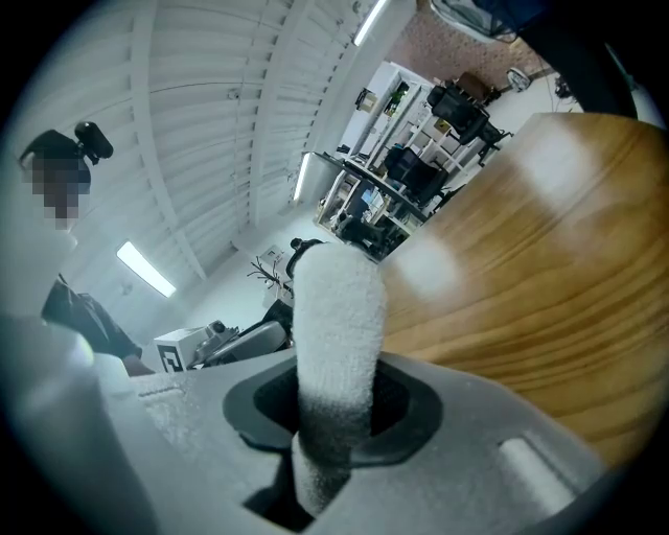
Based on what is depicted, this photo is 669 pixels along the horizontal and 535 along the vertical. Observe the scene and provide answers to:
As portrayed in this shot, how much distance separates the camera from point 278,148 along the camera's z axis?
2.45m

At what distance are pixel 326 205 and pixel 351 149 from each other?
1.49 m

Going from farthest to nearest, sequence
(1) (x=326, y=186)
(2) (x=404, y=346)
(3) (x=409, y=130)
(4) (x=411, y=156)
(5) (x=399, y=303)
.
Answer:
1. (1) (x=326, y=186)
2. (3) (x=409, y=130)
3. (4) (x=411, y=156)
4. (5) (x=399, y=303)
5. (2) (x=404, y=346)

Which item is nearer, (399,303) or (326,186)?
(399,303)

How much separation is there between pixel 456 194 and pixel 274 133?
300.9 centimetres

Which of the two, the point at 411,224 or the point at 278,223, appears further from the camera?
the point at 278,223

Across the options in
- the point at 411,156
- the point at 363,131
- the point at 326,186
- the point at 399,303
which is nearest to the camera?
the point at 399,303

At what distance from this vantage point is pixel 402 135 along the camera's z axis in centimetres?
307.9

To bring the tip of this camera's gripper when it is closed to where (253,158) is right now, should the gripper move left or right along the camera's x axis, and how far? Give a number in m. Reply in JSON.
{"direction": "left", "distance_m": 1.324}

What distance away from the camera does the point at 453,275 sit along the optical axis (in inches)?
9.20

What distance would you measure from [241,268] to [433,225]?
3391 millimetres

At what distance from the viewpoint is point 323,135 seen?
295.8 centimetres

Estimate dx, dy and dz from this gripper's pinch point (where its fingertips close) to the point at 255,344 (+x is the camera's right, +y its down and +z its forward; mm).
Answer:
(-72, 21, 29)

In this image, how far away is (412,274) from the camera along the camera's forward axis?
14.46 inches

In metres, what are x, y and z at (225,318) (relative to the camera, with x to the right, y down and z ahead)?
(-2.000, 0.896, 2.433)

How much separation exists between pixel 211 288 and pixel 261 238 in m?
1.50

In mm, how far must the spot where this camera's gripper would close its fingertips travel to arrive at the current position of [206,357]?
147

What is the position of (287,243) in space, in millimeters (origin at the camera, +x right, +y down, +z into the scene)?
(-1113, -559, 3509)

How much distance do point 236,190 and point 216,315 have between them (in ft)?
7.30

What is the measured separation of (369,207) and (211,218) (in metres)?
2.81

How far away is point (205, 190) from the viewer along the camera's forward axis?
1.73m

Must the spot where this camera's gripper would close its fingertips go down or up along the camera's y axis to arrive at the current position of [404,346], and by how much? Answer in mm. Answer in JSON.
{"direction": "down", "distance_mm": 81}

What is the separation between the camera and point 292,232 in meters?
3.76

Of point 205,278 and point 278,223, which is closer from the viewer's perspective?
point 205,278

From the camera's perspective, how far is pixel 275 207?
12.712 ft

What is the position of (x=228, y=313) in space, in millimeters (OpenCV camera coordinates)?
(-1961, 828, 2485)

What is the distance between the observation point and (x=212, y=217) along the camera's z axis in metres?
2.20
